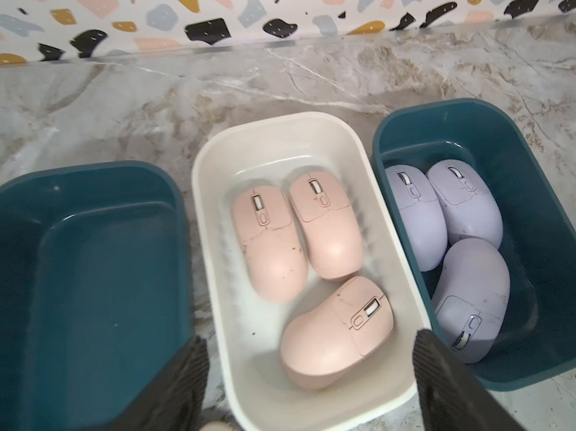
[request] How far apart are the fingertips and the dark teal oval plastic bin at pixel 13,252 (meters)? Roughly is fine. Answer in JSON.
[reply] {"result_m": 0.30}
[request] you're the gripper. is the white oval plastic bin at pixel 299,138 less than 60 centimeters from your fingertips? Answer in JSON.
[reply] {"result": true}
